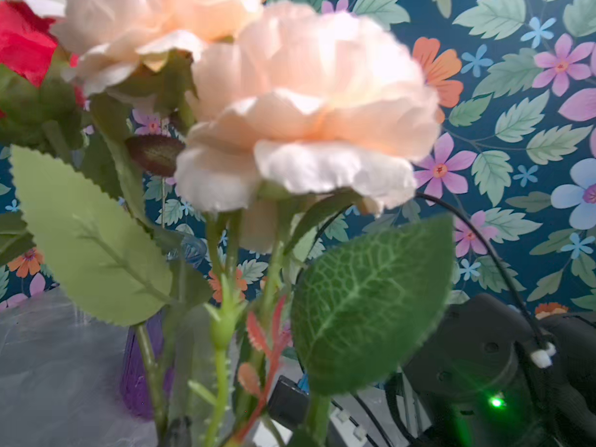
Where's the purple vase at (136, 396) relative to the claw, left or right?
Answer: My answer: left.
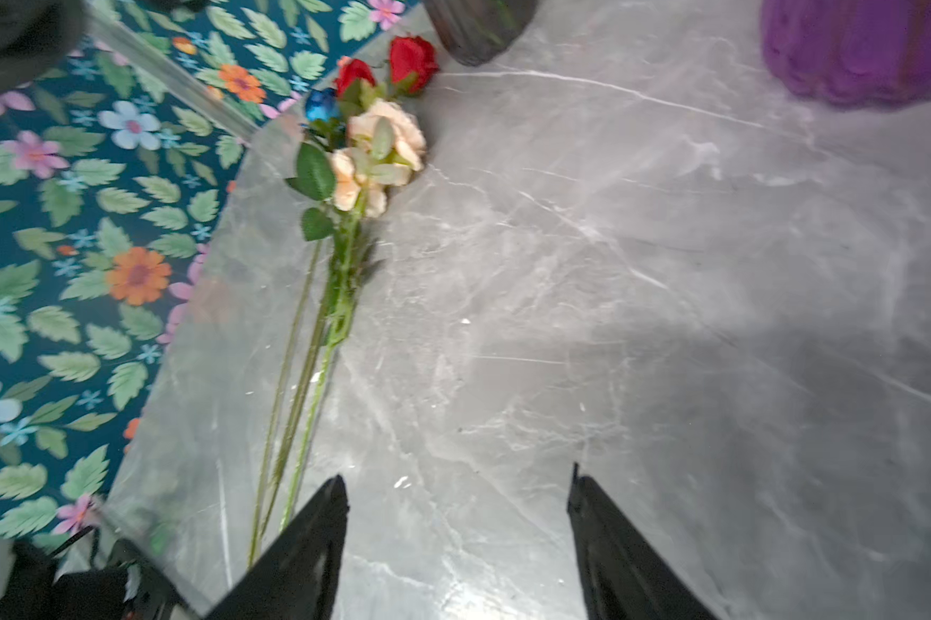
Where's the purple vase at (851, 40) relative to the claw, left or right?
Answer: My answer: right.
